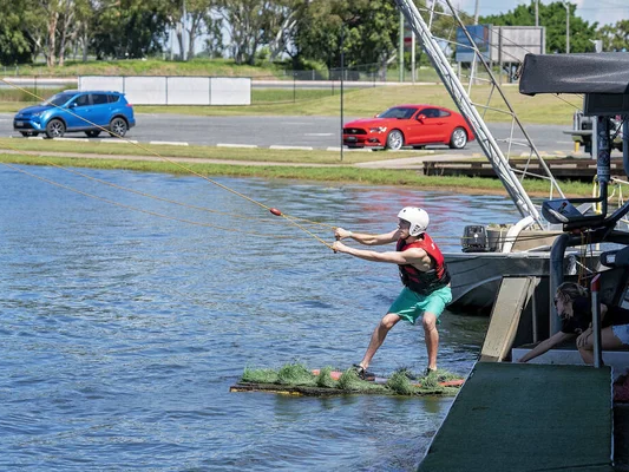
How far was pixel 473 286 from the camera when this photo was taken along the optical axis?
15.1 meters

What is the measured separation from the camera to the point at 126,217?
2426 centimetres

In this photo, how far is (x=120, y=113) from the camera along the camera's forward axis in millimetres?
46302

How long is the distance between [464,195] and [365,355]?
1691cm

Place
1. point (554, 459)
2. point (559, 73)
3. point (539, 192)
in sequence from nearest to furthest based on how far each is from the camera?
point (554, 459), point (559, 73), point (539, 192)

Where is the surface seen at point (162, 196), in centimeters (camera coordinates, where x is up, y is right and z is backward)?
(87, -335, -2776)

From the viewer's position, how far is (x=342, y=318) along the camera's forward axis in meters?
15.1

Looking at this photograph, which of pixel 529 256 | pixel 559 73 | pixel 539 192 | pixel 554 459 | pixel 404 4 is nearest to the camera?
pixel 554 459

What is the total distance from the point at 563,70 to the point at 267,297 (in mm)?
7626

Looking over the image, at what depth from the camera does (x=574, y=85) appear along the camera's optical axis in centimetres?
923

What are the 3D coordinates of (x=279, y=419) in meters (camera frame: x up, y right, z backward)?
(-1.54, -0.30, -10.61)

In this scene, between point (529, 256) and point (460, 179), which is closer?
point (529, 256)

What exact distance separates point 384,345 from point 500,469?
6.27 meters

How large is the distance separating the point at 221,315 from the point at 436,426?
5.25m

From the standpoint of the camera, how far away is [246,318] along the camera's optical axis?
49.1 ft

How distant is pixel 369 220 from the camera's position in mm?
23585

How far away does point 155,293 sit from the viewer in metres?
16.4

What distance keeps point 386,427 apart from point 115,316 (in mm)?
5467

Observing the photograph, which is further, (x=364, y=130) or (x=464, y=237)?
(x=364, y=130)

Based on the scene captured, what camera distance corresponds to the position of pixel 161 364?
12569 millimetres

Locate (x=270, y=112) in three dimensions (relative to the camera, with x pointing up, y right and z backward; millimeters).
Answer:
(6653, -2356, -68174)

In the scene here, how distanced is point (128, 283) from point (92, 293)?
31.3 inches

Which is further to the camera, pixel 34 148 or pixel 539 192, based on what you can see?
pixel 34 148
